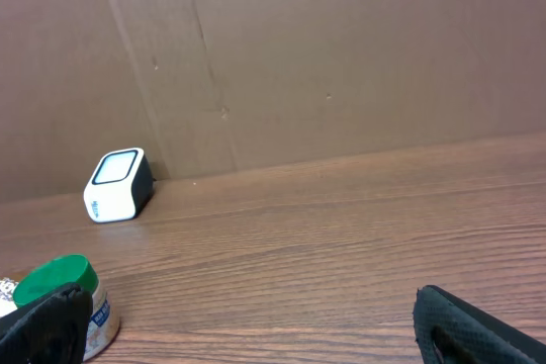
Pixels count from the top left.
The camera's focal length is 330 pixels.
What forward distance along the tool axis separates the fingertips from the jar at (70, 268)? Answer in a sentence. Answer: The approach-axis offset between the TCP and the jar at (70, 268) is 17.5 centimeters.
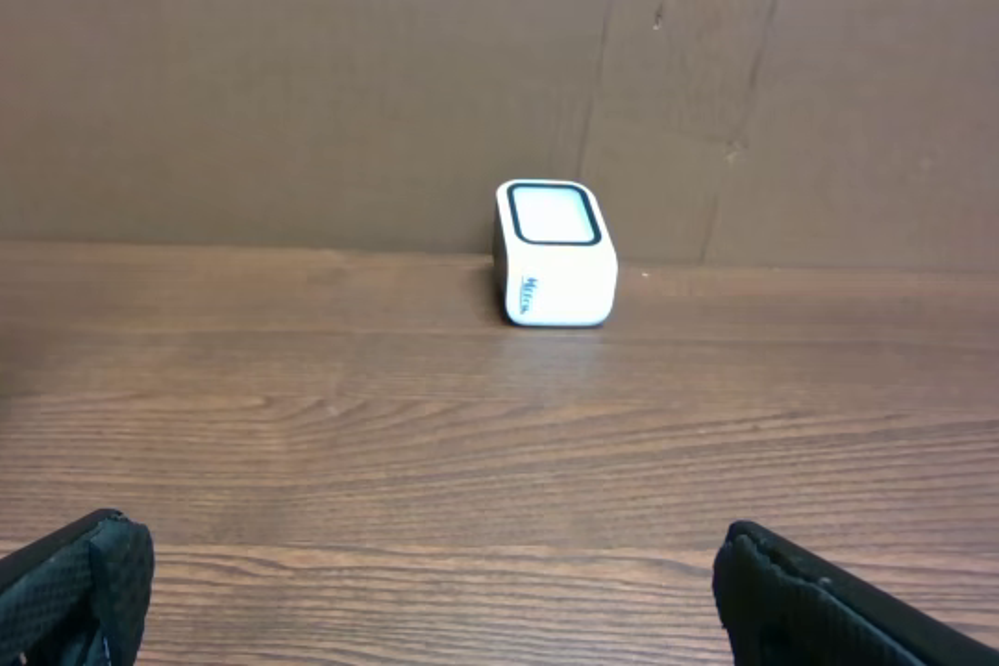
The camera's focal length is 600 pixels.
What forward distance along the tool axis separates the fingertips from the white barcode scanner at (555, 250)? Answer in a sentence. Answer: The approach-axis offset between the TCP and the white barcode scanner at (555, 250) is 38.3 centimeters.
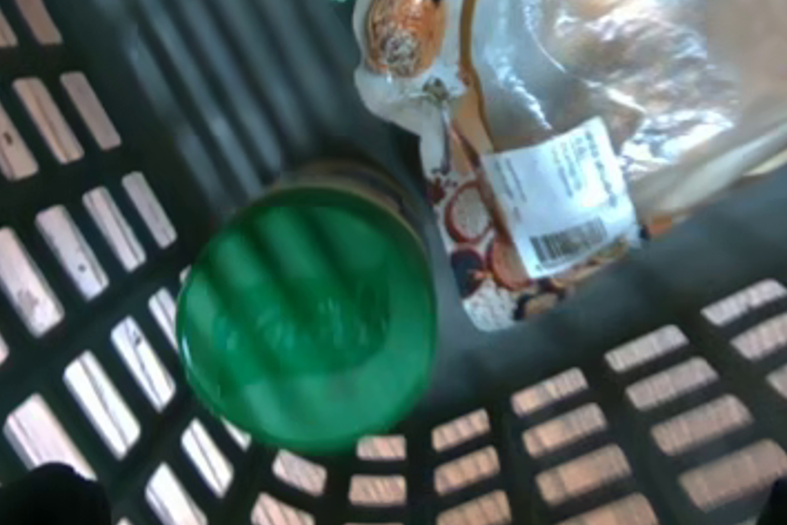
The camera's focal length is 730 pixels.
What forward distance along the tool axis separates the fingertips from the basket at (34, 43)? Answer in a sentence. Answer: The approach-axis offset between the TCP and the basket at (34, 43) is 14.1 centimeters.
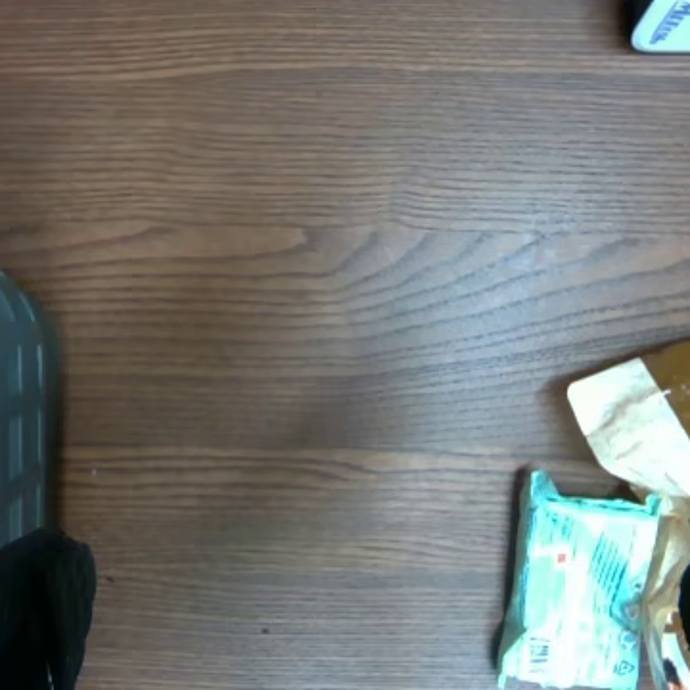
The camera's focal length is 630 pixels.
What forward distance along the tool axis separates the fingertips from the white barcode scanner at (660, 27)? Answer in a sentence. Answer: The approach-axis offset between the TCP and the white barcode scanner at (660, 27) is 28.9 centimeters.
